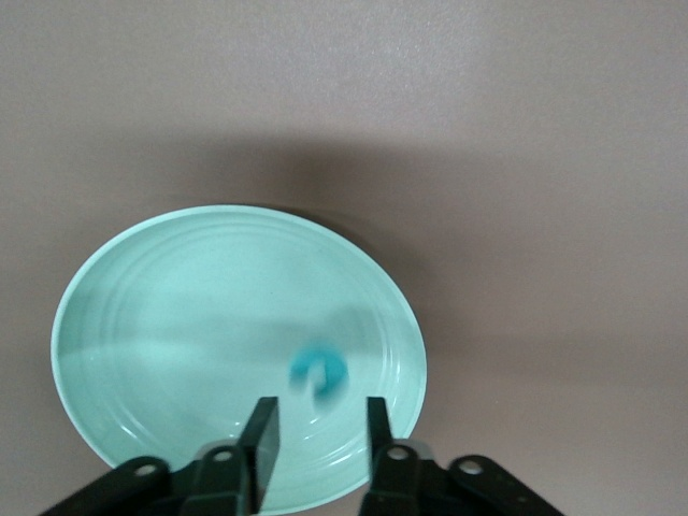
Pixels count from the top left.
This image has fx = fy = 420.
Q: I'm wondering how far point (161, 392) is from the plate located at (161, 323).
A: 0.047 meters
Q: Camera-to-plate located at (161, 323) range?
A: 0.234 meters
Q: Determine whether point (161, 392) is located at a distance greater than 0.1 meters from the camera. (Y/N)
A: Y
